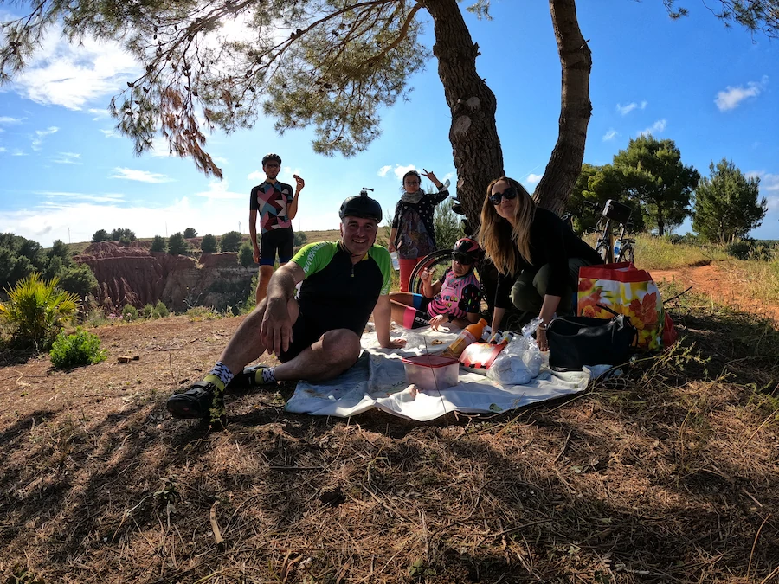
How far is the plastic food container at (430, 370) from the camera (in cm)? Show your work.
Opposite edges: (405, 372), (458, 372)
Physical size ≈ 28.1 cm
Size in the image = 458 - 405 = 53 px
Focal length ≈ 470 px
Depth = focal length · physical size / size in the image = 470 · 28.1 / 53 = 249.2 cm
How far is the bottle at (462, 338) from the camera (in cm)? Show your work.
Opposite edges: (449, 356), (485, 320)
Physical size ≈ 34.0 cm
Size in the image = √((485 - 449)² + (356 - 320)²) = 51 px
Depth = focal length · physical size / size in the image = 470 · 34.0 / 51 = 313.3 cm
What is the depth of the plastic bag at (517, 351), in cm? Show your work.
Opposite edges: (540, 320), (493, 381)
Physical size ≈ 41.8 cm
Size in the image = √((540 - 493)² + (381 - 320)²) = 77 px
Depth = focal length · physical size / size in the image = 470 · 41.8 / 77 = 255.1 cm
